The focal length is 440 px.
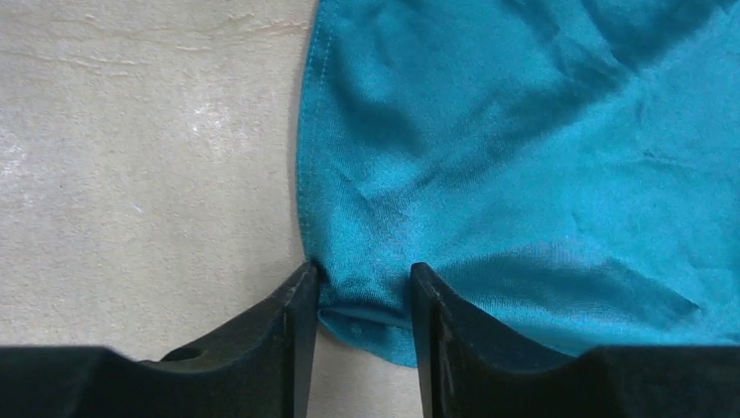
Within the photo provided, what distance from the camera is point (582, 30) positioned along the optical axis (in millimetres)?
192

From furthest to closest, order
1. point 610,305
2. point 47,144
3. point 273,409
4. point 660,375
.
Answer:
point 610,305 → point 47,144 → point 273,409 → point 660,375

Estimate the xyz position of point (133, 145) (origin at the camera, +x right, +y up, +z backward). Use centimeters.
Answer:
(-7.6, 2.0, -14.0)

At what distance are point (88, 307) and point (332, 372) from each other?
0.266 feet

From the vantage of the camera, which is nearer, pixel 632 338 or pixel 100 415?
pixel 100 415

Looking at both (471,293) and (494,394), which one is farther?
(471,293)

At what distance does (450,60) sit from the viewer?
0.568ft

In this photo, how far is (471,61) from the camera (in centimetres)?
17.5

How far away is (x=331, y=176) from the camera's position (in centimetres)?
15.6

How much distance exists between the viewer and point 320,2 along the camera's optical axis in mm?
161

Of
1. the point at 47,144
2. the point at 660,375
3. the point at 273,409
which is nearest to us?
the point at 660,375

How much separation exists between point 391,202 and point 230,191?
57 millimetres

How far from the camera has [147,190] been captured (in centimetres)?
14.0

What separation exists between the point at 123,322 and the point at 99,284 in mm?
14

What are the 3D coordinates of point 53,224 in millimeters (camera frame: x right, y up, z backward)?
(-96, -5, -132)

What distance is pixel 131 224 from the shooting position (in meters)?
0.138

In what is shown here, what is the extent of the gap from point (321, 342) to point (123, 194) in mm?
81

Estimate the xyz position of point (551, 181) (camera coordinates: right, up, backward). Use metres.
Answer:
(0.075, 0.011, -0.181)

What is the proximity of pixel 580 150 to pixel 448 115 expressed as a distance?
0.203ft

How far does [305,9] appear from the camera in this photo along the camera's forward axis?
0.161 meters

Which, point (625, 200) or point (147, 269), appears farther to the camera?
point (625, 200)

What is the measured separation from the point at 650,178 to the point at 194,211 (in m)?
0.195

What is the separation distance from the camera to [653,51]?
0.666ft
